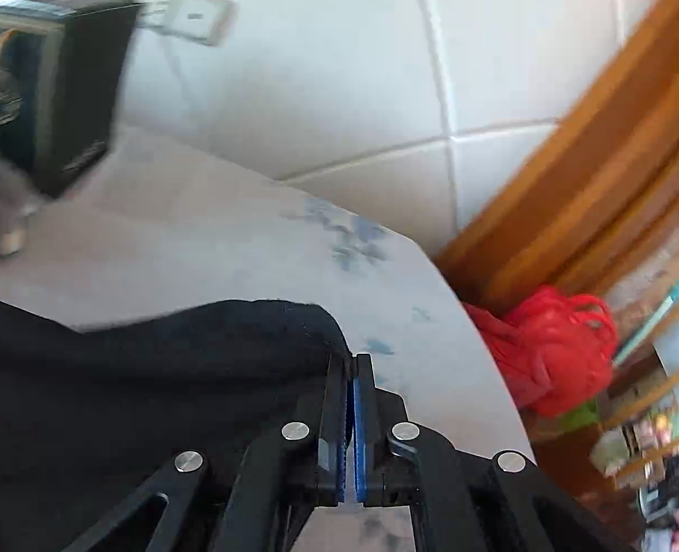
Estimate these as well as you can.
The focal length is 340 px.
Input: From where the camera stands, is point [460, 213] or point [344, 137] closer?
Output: point [344, 137]
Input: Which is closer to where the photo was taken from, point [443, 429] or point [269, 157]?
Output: point [443, 429]
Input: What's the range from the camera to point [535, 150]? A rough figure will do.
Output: 57 centimetres
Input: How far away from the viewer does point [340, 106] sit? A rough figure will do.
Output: 52 centimetres
